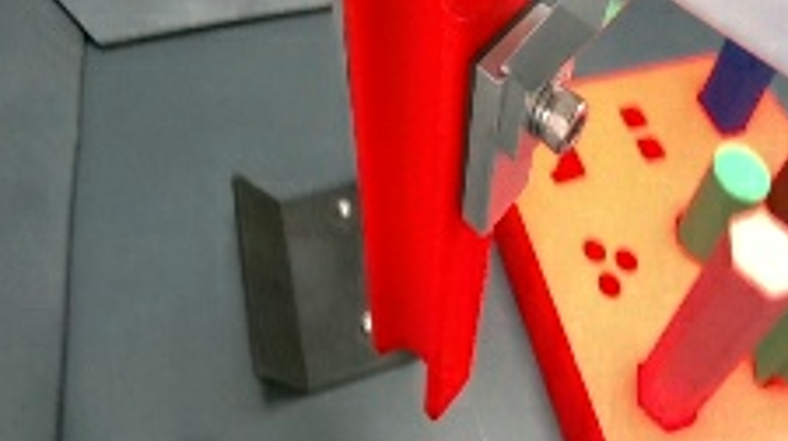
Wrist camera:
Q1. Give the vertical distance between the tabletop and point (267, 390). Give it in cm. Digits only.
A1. 0.0

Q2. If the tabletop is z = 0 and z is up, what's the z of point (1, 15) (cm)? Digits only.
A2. 6.2

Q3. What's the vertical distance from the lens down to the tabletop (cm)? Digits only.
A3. 32.6

